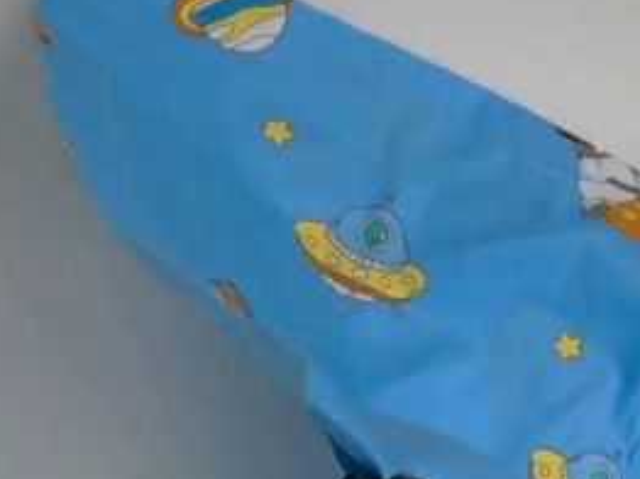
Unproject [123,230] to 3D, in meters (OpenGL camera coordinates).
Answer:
(-0.071, 0.002, -0.361)

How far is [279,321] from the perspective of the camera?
36.3 cm

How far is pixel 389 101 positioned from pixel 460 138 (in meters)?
0.033

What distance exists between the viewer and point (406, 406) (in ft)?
1.205

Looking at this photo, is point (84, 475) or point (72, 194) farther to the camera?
point (72, 194)

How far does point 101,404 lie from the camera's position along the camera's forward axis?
35.0 centimetres

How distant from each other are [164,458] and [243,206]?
9.9cm

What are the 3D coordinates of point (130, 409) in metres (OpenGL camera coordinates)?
(-0.069, -0.062, -0.352)

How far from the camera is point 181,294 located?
0.367m

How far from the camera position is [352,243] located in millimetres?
381

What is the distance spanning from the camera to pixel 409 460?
35.7 centimetres

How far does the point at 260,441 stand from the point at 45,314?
90 millimetres

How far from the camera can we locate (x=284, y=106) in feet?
1.274

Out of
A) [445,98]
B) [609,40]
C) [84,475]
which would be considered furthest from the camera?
[609,40]

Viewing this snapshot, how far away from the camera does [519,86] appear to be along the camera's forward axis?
0.424 meters

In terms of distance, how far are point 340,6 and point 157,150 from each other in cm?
10.2

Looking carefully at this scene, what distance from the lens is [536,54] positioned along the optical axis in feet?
1.411

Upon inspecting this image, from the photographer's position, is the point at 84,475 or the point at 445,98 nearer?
the point at 84,475

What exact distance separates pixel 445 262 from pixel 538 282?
1.66 inches

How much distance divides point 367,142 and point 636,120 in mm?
132

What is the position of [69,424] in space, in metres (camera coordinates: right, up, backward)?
(-0.089, -0.066, -0.346)

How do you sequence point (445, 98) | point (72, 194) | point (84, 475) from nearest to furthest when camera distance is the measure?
point (84, 475), point (72, 194), point (445, 98)
